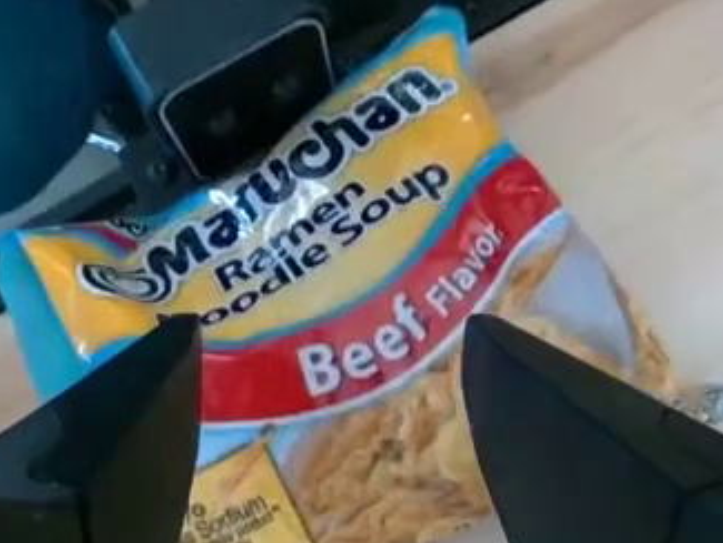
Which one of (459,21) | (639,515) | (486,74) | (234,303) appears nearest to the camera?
(639,515)

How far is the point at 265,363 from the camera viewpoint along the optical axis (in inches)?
5.36

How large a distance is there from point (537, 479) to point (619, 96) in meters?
0.146

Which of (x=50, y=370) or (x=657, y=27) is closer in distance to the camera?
(x=50, y=370)

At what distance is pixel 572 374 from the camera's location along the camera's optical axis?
88 millimetres

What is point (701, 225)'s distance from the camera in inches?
7.63

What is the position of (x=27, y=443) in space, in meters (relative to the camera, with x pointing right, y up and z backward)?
(-0.031, -0.016, -0.064)

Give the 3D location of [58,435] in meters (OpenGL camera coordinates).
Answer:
(-0.029, -0.016, -0.066)

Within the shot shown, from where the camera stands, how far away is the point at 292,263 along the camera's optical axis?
14.7 centimetres

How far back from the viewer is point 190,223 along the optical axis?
6.46 inches

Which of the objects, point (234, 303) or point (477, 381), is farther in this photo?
point (234, 303)

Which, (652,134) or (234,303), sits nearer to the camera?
(234,303)

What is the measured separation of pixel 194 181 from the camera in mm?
173

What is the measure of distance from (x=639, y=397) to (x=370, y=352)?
6.2 centimetres

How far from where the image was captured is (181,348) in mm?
90

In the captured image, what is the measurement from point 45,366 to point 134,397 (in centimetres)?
9.0

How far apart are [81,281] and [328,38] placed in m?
0.078

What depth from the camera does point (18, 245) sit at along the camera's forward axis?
163 millimetres

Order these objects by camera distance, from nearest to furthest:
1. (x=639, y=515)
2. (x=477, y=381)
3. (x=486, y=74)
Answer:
1. (x=639, y=515)
2. (x=477, y=381)
3. (x=486, y=74)

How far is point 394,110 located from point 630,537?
11.3 cm

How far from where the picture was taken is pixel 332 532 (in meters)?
0.132

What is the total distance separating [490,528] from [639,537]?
116 mm

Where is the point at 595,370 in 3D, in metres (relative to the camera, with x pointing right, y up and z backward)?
(0.027, -0.011, -0.089)
